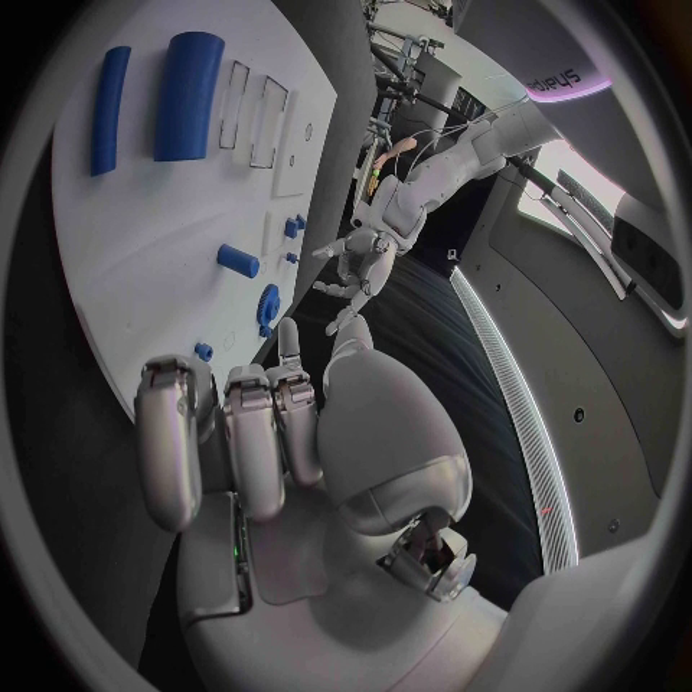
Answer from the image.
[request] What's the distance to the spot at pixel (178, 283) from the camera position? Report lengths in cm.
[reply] Approximately 11.4 cm.
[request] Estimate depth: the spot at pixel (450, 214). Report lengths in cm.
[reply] Approximately 240.0 cm.
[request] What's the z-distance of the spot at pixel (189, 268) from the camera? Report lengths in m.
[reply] Approximately 0.121 m.
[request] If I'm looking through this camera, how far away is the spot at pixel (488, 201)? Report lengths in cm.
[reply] Approximately 215.1 cm.
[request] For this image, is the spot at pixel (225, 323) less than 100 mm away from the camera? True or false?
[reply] False.
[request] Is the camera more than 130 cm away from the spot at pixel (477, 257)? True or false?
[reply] True.
